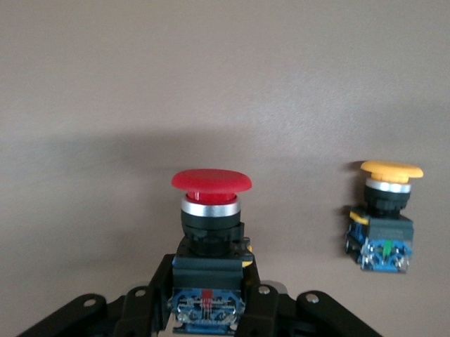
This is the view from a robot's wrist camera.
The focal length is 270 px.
<question>How long is it, the red button (inches)?</question>
<answer>approximately 1.5 inches</answer>
<question>What's the range from the camera to the red button (inches)?</question>
<answer>approximately 4.9 inches</answer>
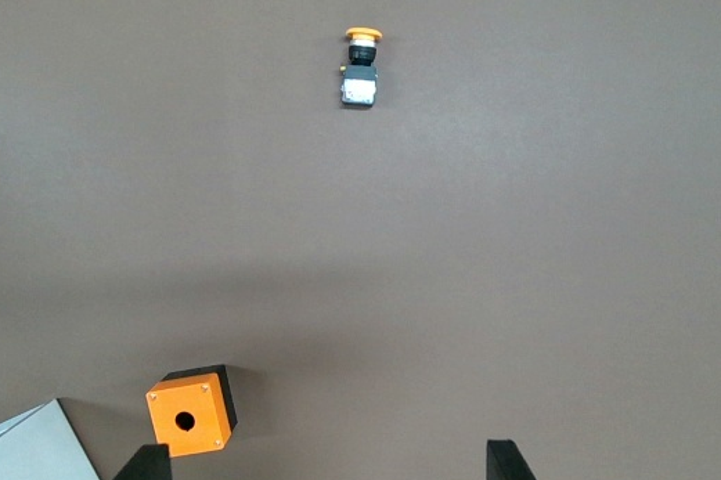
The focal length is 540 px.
<question>What's the range from the camera to the orange box (inches)?</question>
<answer>approximately 22.8 inches</answer>
